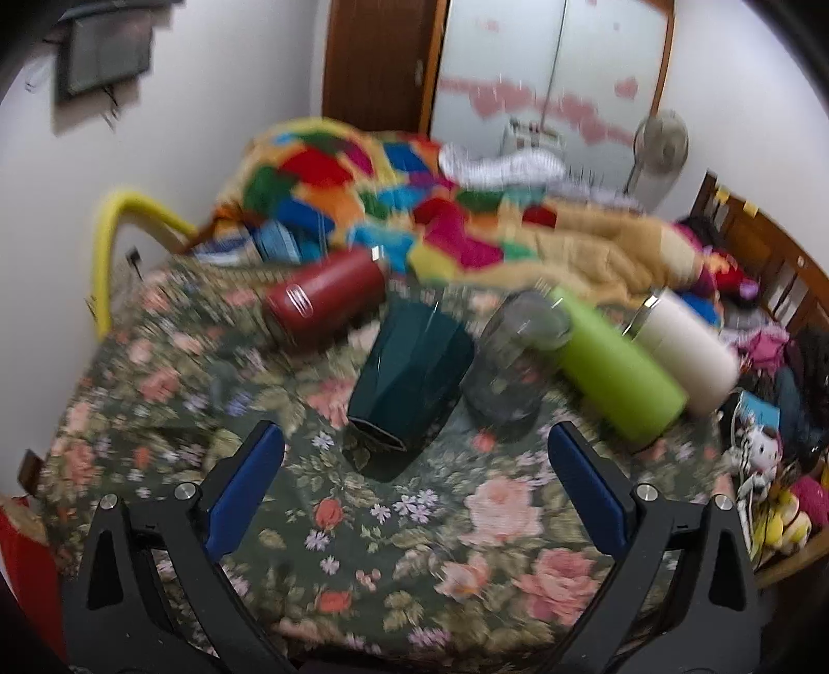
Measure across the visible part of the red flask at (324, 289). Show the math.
Physical span ≈ 6.2 cm
Edge pixels: (307, 266), (348, 323)
Span in the image = √((348 − 307)² + (323 − 266)²) = 70 px
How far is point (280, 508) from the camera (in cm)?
17.6
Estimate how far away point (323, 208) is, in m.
0.547
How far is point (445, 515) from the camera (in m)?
0.186
